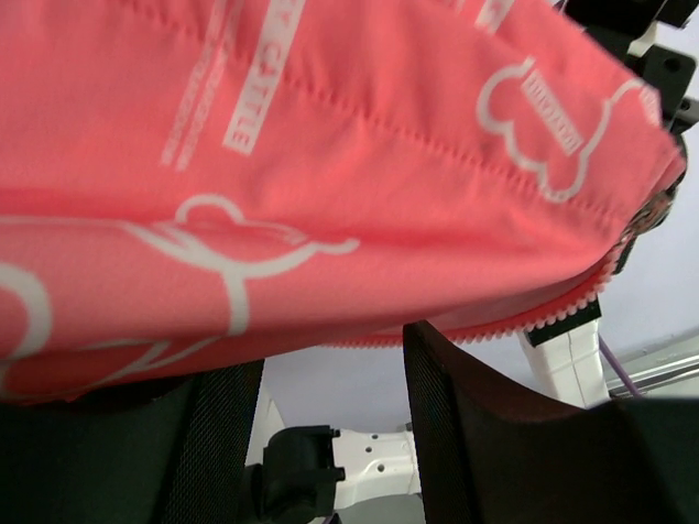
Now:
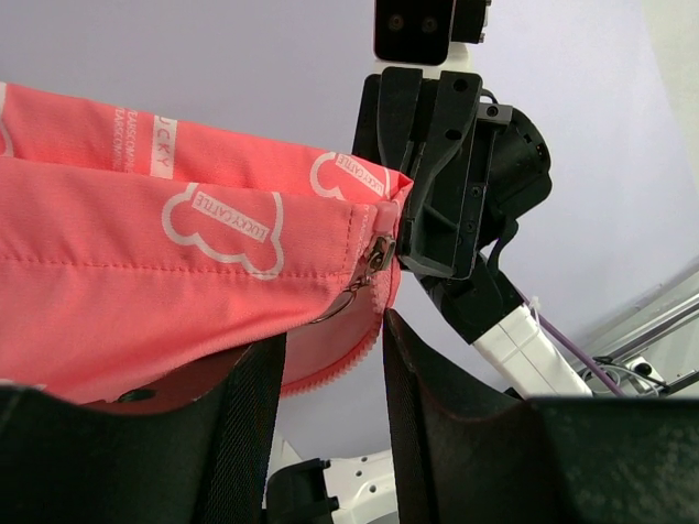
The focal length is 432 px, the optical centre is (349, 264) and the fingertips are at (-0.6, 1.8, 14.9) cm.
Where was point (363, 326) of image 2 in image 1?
[577, 283]
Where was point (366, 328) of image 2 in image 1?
[574, 286]
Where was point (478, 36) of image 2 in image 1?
[683, 20]
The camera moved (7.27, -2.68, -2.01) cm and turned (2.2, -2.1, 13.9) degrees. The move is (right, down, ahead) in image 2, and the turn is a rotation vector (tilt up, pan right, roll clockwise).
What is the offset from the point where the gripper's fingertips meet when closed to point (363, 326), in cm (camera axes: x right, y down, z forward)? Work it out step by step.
In image 1: (577, 283)
Lens distortion: small
Corrected for the turn = (577, 283) rotated by (-2.2, 2.1, -13.9) degrees = (597, 242)
Disparity in x = 597 - 363 = 234 px
Pixels from centre = 597 - 349 = 248 px
Depth = (focal length × move right - pixels from centre × move ahead) / disparity = (432 × 7.27 - 248 × (-2.01)) / 234 = (3140.64 - (-498.48)) / 234 = 3639.12 / 234 = 15.6 cm
Right of the camera = (x - centre x) × depth / focal length = (363 - 349) × 15.6 / 432 = 0.5 cm
Down from the camera = (y - centre y) × depth / focal length = (326 - 264) × 15.6 / 432 = 2.2 cm
Offset = (right, down, depth) - fingertips = (0.5, 2.2, 15.6) - (-0.6, 1.8, 14.9) = (1.1, 0.4, 0.7) cm
Between the fingers? yes
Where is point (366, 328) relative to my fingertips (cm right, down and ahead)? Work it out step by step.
In image 1: (574, 286)
Lens distortion: small
Corrected for the turn = (574, 286) rotated by (-2.2, 2.1, -13.9) degrees = (595, 245)
Disparity in x = 595 - 366 = 229 px
Pixels from centre = 595 - 349 = 246 px
Depth = (focal length × move right - pixels from centre × move ahead) / disparity = (432 × 7.27 - 246 × (-2.01)) / 229 = (3140.64 - (-494.46)) / 229 = 3635.1 / 229 = 15.9 cm
Right of the camera = (x - centre x) × depth / focal length = (366 - 349) × 15.9 / 432 = 0.6 cm
Down from the camera = (y - centre y) × depth / focal length = (328 - 264) × 15.9 / 432 = 2.4 cm
Offset = (right, down, depth) - fingertips = (0.6, 2.4, 15.9) - (-0.6, 1.8, 14.9) = (1.2, 0.6, 1.0) cm
Between the fingers? maybe
